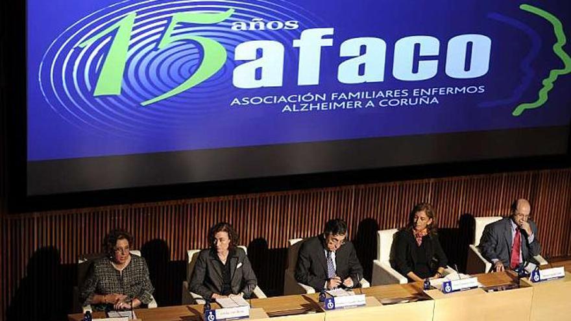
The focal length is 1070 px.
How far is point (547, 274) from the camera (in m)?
6.58
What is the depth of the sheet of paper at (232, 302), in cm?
596.1
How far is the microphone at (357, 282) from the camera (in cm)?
698.0
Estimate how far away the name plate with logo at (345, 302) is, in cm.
599.2
